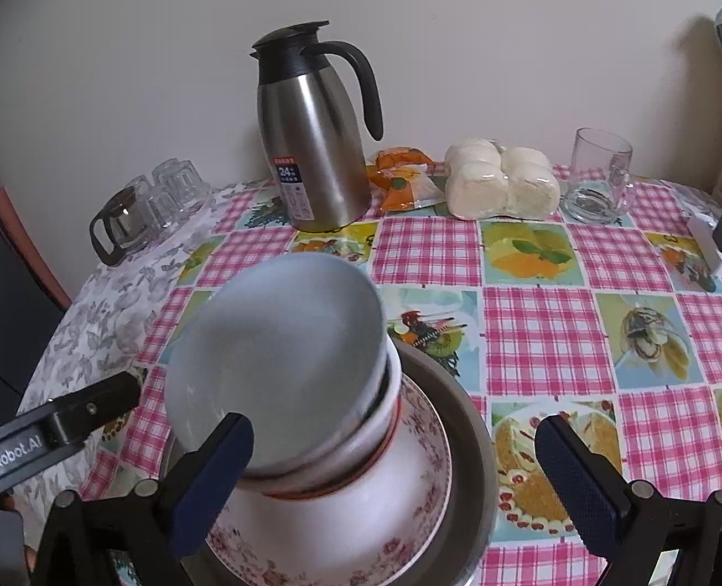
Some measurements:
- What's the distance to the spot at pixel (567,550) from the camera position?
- I'd say 155 mm.
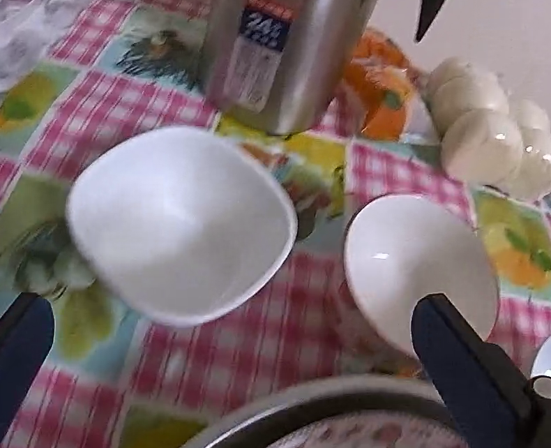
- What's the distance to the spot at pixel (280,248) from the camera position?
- I'd say 225 mm.
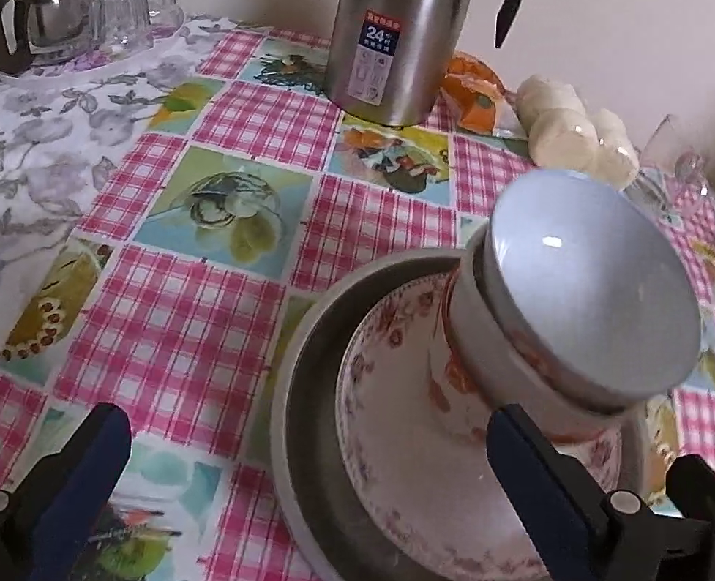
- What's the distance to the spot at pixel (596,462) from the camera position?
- I'd say 232 mm.
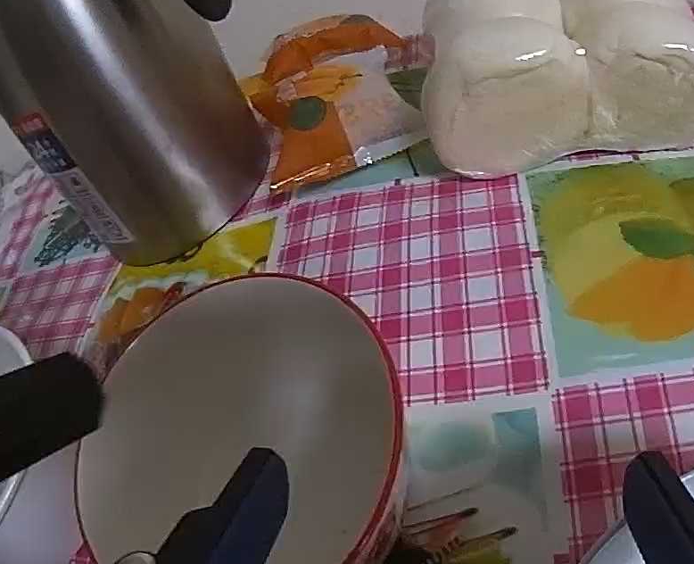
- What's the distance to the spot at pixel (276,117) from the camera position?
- I'd say 305 mm.
